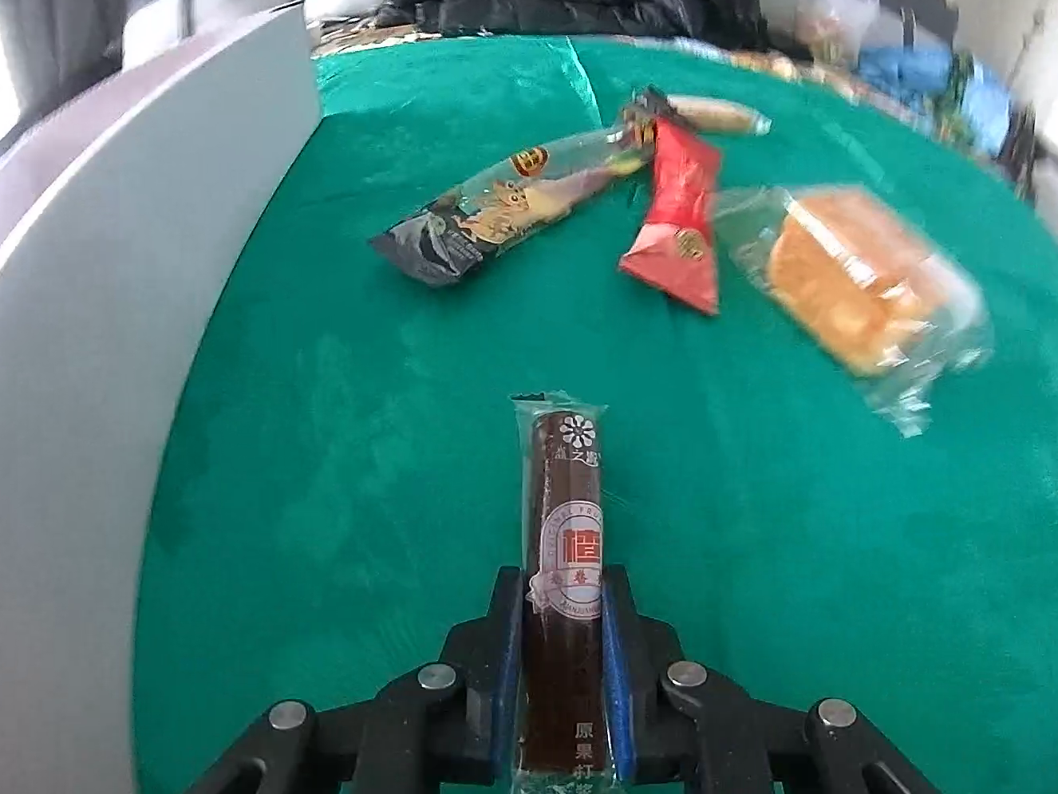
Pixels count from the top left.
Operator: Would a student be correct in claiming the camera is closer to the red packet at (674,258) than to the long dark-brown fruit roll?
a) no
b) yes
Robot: a)
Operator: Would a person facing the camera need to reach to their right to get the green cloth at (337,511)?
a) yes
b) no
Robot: a)
